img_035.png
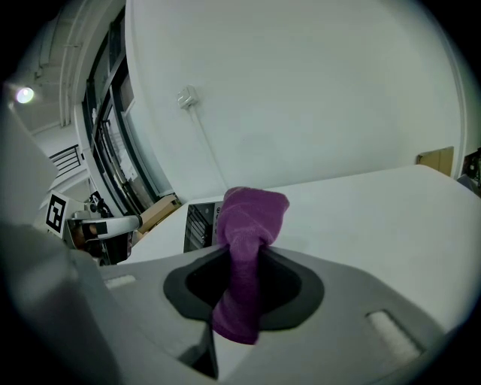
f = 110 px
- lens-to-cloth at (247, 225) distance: 10.2 cm.
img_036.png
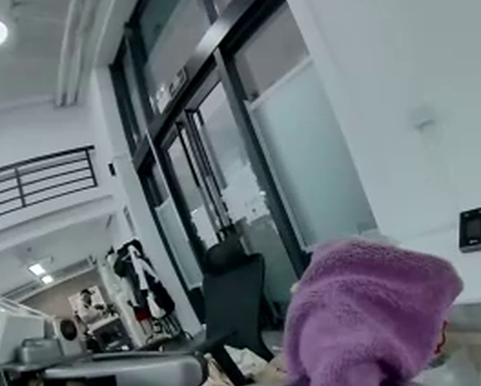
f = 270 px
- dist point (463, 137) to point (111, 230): 595.4 cm.
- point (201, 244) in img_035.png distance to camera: 19.0 cm.
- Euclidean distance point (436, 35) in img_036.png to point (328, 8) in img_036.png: 57.2 cm.
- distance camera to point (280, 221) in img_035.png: 10.9 cm.
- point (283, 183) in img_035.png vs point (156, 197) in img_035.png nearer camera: Point (283, 183) in img_035.png.
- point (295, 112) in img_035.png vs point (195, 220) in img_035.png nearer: Point (195, 220) in img_035.png.
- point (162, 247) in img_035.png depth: 32.4 cm.
